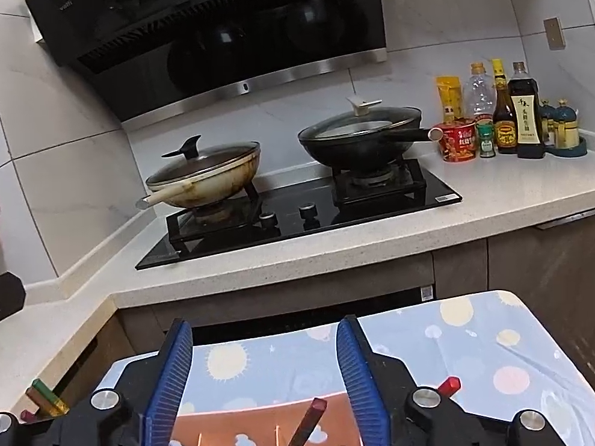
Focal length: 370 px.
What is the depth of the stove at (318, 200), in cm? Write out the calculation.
True size ≈ 71.0 cm
Edge pixels: (167, 233), (434, 176)
Apparent size = √((434 − 167)² + (233 − 176)²) = 273 px
Distance from the camera = focal length × true size ÷ apparent size = 370 × 71.0 ÷ 273 = 96.2 cm
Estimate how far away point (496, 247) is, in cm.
63.1
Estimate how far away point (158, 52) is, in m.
0.964
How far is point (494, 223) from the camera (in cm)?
60.4
